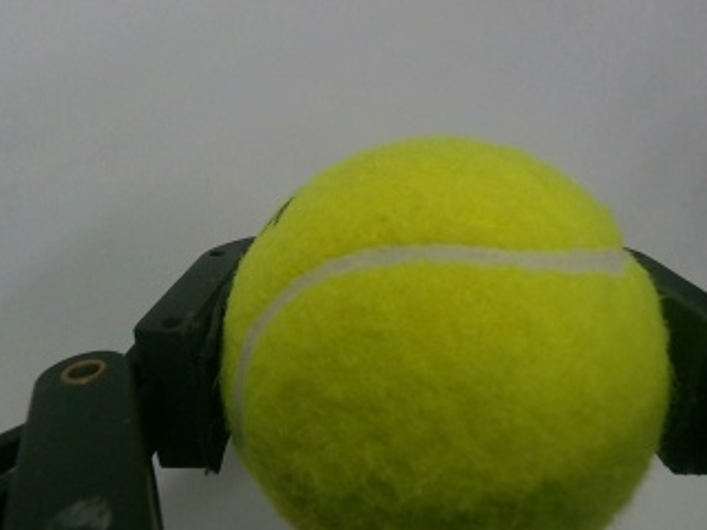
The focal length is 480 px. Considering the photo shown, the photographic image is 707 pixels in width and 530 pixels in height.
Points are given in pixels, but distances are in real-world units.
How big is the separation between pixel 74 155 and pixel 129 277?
0.043m

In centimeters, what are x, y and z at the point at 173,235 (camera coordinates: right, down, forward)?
(-5.4, -0.9, 14.5)

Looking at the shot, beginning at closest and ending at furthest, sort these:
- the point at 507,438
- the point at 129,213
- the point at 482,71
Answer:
the point at 507,438
the point at 129,213
the point at 482,71

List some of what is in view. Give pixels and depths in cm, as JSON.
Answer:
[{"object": "yellow tennis ball", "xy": [447, 341], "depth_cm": 4.7}]

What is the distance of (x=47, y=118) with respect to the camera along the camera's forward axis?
149 millimetres

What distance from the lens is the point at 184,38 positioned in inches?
6.73

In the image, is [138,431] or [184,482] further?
[184,482]

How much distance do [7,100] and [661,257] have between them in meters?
0.238

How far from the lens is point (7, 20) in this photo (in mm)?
157

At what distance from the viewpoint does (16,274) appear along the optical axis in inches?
5.16

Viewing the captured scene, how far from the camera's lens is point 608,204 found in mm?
192

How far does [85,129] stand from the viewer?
0.493 ft

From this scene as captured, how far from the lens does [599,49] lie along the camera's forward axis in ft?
0.744

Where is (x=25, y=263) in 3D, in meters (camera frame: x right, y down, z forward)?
(-0.089, 0.000, 0.132)

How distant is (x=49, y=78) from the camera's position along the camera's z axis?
0.154 meters

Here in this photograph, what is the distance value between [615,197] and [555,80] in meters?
0.060

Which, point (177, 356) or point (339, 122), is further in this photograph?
point (339, 122)

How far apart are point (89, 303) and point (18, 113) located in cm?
6.5
